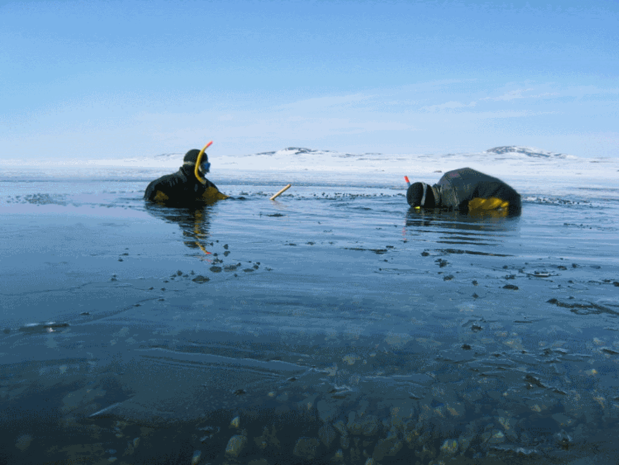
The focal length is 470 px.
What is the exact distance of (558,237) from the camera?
25.0 ft

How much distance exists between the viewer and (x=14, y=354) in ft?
8.66

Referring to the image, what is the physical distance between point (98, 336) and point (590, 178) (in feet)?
126

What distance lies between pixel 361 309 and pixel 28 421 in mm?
2249

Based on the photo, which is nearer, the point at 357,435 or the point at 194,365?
the point at 357,435

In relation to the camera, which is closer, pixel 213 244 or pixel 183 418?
pixel 183 418

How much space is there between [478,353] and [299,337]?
1087mm

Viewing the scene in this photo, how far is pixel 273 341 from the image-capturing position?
291 cm

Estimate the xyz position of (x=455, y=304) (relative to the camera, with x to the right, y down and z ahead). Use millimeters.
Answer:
(1166, 571, 3711)

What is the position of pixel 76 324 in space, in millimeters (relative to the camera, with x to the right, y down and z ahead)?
(-1558, 615, 3115)

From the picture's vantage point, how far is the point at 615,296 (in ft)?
13.1

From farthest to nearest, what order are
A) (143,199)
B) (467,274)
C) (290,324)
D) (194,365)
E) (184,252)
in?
(143,199) > (184,252) > (467,274) > (290,324) > (194,365)

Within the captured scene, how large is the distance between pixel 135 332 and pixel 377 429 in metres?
1.72

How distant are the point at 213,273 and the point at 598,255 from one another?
4.91 m

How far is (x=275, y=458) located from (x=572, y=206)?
13836 mm

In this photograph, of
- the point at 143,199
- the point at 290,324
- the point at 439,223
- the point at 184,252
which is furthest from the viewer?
the point at 143,199

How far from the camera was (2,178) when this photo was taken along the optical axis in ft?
77.0

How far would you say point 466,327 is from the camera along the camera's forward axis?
3188mm

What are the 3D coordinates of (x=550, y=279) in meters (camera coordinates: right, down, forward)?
(2.36, 0.46, 4.56)

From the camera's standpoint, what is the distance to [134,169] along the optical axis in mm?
46531

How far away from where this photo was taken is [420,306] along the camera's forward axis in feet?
12.0

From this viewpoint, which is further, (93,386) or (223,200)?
(223,200)

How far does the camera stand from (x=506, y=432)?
2066 mm
